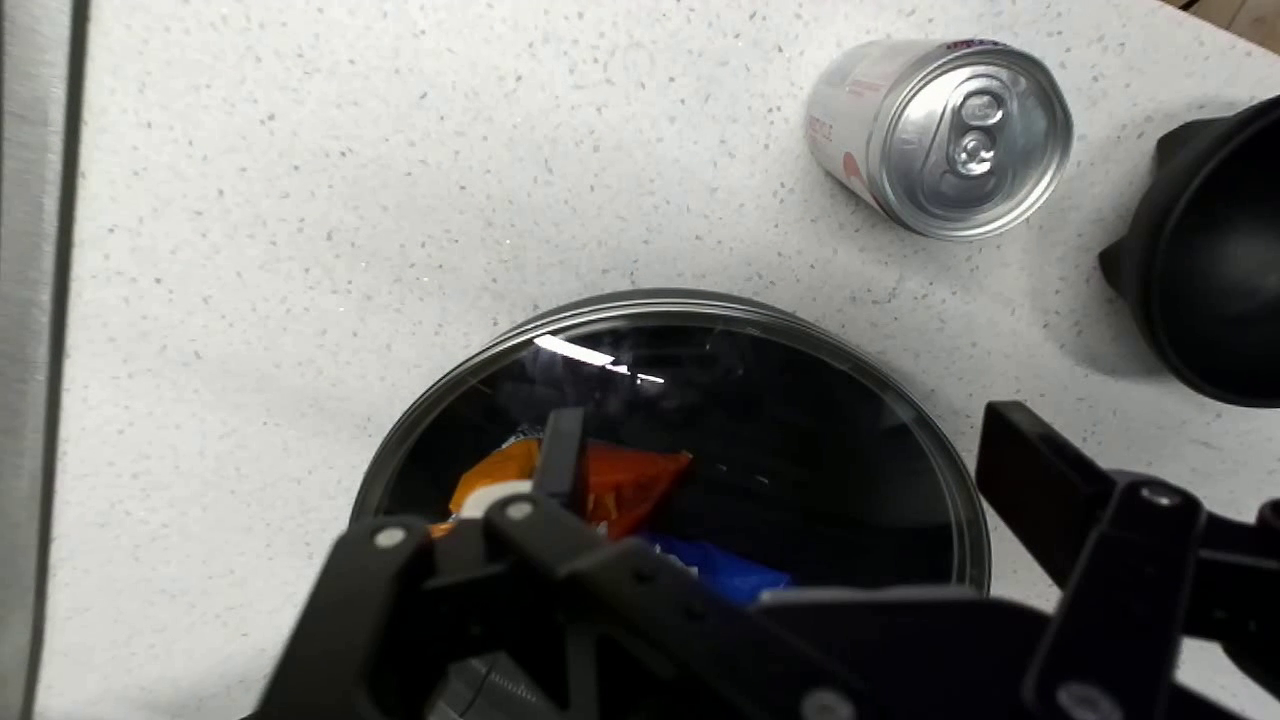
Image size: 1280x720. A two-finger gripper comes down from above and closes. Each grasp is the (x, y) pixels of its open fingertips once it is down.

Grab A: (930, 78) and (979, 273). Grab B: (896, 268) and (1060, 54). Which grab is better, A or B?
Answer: B

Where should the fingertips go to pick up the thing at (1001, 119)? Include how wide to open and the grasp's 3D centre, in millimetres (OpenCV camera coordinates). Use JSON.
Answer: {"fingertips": [[885, 251], [985, 7]], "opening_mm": 78, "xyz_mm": [91, -69, 233]}

